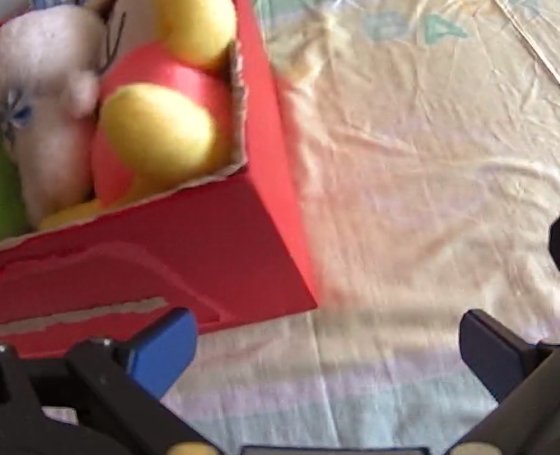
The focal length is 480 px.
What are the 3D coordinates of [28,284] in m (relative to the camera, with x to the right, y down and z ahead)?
(-0.111, 0.026, 0.191)

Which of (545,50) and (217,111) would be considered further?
(545,50)

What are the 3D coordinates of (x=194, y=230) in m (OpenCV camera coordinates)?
(-0.031, 0.001, 0.175)

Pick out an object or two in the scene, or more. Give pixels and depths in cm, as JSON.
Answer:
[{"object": "red box", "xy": [205, 260], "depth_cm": 19.5}]

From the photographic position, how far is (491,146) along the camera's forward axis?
0.923ft

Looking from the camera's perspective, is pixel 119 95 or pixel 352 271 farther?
pixel 352 271

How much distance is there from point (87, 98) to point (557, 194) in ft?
0.862

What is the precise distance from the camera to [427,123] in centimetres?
30.2

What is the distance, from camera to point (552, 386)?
0.073 metres

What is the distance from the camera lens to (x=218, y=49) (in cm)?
19.0

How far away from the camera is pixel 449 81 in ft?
1.034

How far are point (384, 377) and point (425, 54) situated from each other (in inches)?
9.32

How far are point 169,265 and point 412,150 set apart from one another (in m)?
0.176

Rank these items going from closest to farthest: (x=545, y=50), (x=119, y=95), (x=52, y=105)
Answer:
(x=119, y=95) < (x=52, y=105) < (x=545, y=50)

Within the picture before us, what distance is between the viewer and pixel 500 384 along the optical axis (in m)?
0.105

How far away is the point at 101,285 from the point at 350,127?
7.66 inches

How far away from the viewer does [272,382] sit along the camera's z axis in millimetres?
246

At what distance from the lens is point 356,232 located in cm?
27.7
